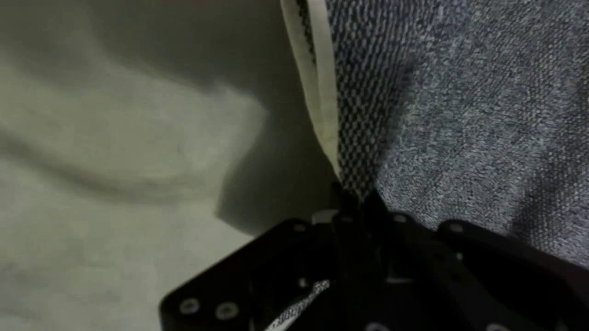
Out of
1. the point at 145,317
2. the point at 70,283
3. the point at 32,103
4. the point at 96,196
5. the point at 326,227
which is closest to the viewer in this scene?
the point at 326,227

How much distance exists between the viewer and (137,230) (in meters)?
0.239

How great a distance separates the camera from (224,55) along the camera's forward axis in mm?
206

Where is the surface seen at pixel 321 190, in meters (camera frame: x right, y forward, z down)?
(0.019, 0.254, 0.018)

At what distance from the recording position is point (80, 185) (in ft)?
0.724

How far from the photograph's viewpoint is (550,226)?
0.703 feet

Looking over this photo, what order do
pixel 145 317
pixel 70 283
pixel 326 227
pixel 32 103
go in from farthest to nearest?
pixel 145 317 > pixel 70 283 > pixel 32 103 > pixel 326 227

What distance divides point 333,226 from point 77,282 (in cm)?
22.2

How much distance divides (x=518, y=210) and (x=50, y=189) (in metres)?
0.296

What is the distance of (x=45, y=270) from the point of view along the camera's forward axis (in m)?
0.239

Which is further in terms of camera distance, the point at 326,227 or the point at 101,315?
the point at 101,315

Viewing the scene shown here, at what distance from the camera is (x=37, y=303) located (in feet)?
0.808

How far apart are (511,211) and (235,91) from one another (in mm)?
186

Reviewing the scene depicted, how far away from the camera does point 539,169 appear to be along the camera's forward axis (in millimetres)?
200

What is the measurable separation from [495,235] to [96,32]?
21.9cm

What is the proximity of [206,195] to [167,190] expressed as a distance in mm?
26

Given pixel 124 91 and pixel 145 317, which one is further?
pixel 145 317

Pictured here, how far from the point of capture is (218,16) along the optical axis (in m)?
0.197

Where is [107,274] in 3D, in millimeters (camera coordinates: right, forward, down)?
(-138, 248, 79)

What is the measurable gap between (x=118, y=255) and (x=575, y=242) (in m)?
0.311

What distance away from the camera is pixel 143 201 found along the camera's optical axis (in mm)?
232

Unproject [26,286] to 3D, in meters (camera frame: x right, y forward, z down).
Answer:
(-0.191, 0.240, 0.085)

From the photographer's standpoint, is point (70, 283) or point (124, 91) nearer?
point (124, 91)
